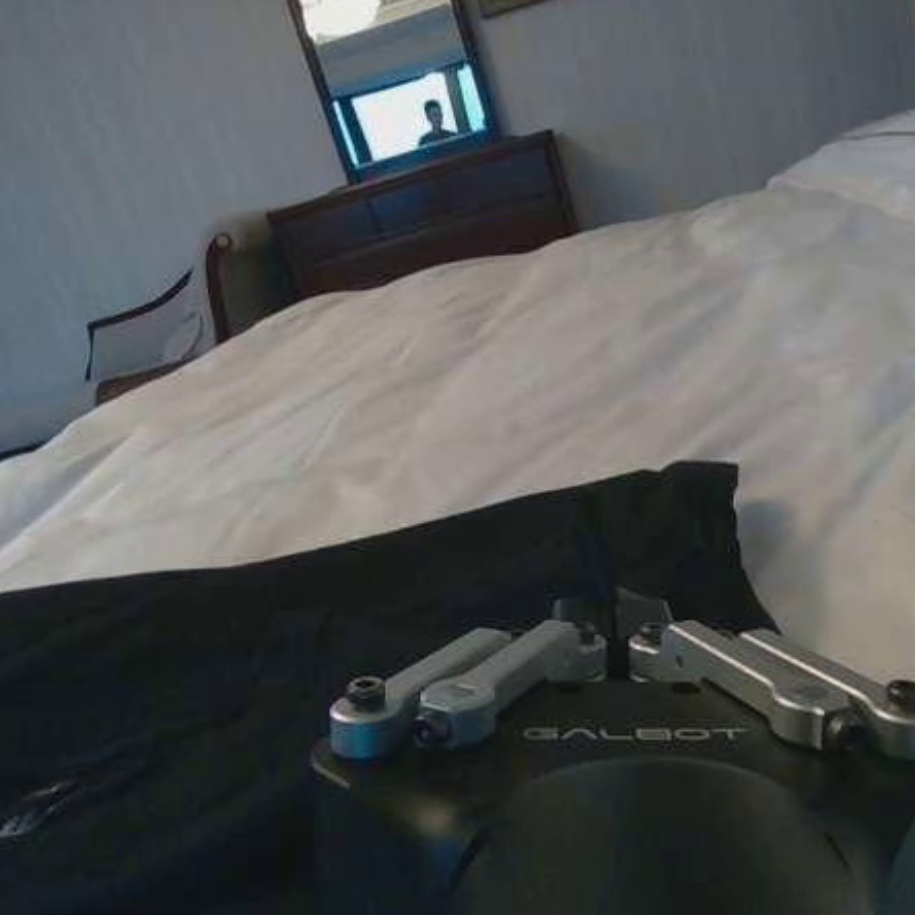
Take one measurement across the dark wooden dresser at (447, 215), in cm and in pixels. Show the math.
Real size: about 112.7 cm
Opposite edges: (287, 265), (563, 180)
Apparent size = sqrt((563 - 287)^2 + (265 - 180)^2) = 289 px
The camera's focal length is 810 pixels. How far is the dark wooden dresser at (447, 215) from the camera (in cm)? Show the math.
Depth = focal length * real size / apparent size = 810 * 112.7 / 289 = 315.9 cm
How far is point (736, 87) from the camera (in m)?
3.383
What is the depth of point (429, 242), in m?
3.126
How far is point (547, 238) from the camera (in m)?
3.107
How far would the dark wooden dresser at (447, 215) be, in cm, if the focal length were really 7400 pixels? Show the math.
Depth = focal length * real size / apparent size = 7400 * 112.7 / 289 = 2885.7 cm
